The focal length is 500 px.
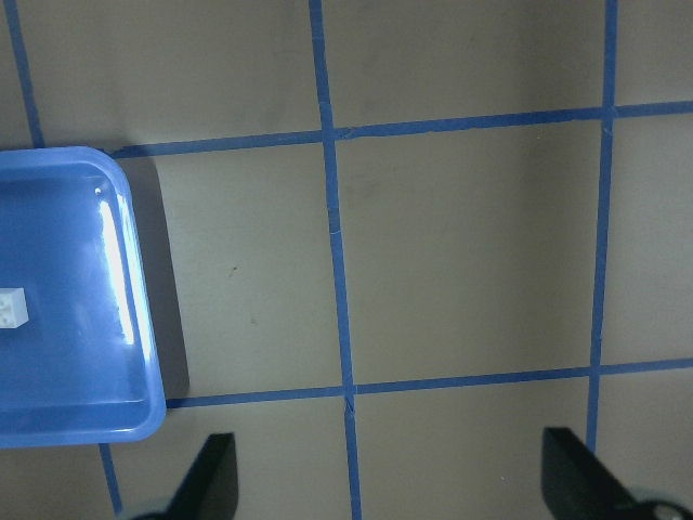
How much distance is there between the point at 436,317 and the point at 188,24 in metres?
0.329

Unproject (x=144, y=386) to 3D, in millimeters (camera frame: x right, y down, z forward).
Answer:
(-195, 120, 481)

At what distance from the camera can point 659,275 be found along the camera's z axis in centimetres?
46.3

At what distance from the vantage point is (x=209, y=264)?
0.454 m

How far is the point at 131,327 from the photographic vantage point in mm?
466

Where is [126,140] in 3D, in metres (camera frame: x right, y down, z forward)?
(-0.188, -0.101, 0.426)

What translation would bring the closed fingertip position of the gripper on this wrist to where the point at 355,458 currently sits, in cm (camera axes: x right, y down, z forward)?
(-0.5, 14.2, 34.6)

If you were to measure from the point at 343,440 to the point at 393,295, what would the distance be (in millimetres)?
159

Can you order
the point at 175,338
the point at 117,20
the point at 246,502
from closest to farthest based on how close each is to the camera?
the point at 117,20 < the point at 175,338 < the point at 246,502

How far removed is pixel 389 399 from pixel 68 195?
345mm

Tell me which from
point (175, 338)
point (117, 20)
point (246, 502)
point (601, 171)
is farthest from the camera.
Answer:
point (246, 502)

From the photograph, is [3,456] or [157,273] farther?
[3,456]

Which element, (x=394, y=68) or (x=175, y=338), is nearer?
(x=394, y=68)

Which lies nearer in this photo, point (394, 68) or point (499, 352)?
point (394, 68)

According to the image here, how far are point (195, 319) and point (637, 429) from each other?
44.8 cm

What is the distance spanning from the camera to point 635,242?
0.455m

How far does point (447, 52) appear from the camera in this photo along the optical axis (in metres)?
0.412

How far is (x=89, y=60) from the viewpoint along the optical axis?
40.9 centimetres

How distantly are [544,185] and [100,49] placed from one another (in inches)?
15.31

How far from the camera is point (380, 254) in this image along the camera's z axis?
0.454 m

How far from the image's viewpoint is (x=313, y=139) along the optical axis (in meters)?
0.428

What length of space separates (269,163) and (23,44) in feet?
0.714

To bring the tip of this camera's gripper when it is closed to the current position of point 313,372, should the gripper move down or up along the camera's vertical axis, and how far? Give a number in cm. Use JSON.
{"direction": "down", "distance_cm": 5.0}

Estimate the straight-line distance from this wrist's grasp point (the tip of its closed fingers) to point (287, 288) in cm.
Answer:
31.0

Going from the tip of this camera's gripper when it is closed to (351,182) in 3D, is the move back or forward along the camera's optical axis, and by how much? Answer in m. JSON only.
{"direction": "forward", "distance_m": 0.277}

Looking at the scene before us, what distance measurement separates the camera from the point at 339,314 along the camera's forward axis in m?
0.468

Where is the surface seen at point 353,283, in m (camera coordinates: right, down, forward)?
(0.004, 0.021, 0.460)
